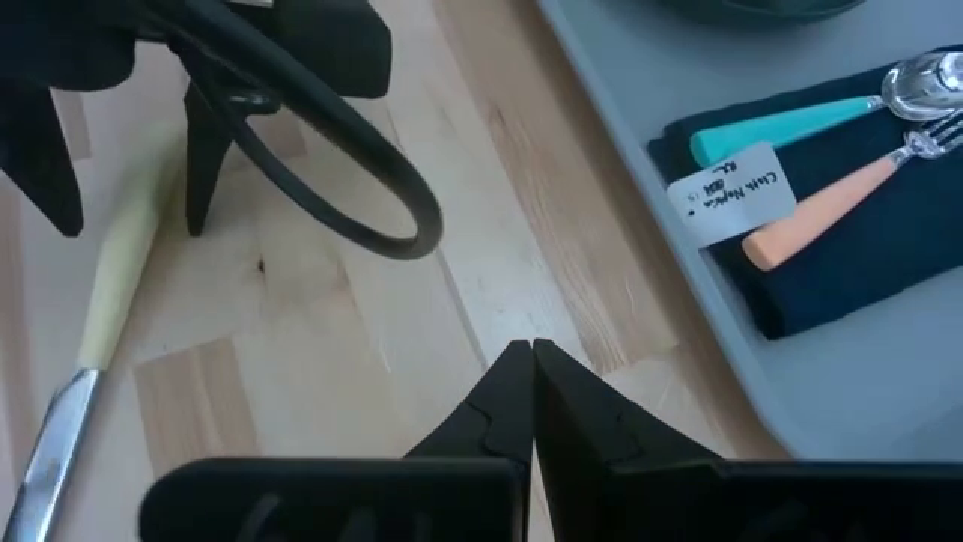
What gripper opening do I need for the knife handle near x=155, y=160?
2.0 centimeters
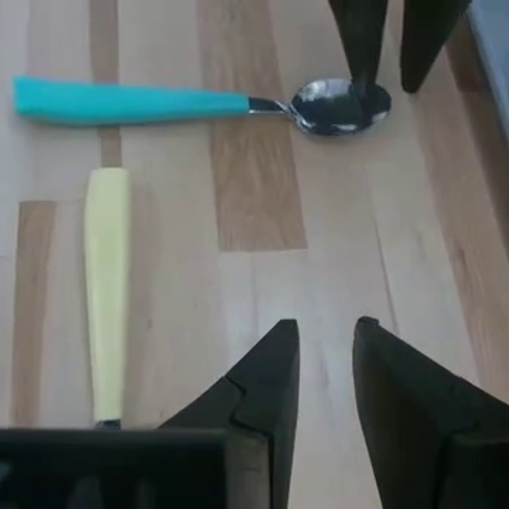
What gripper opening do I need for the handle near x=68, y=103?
1.8 centimeters
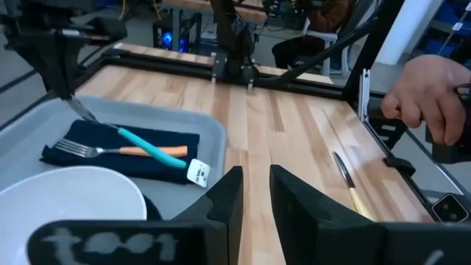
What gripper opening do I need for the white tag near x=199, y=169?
3.5 centimeters
